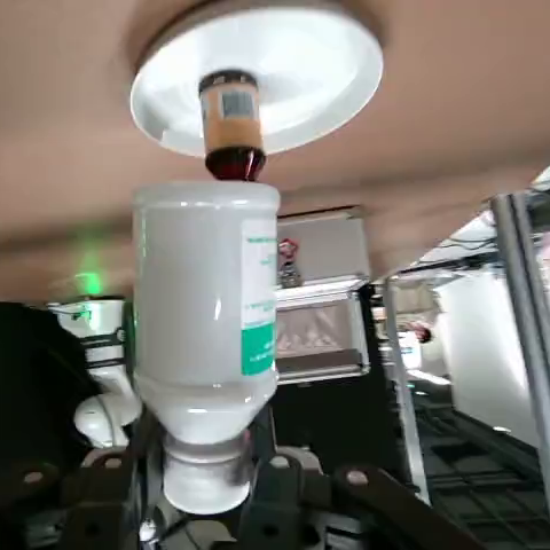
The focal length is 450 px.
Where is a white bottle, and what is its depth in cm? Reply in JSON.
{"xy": [206, 234], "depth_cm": 11.9}
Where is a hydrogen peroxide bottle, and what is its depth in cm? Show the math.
Pixel: (229, 94)
Endpoints: (204, 128), (259, 123)
Apparent span = √((259 − 204)² + (128 − 123)²) = 55 px
True span ≈ 3.9 cm
Distance = focal length × true span / apparent span = 450 × 3.9 / 55 = 31.9 cm
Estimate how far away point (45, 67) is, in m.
0.293
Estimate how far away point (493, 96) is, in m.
0.410
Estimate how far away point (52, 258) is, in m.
0.796
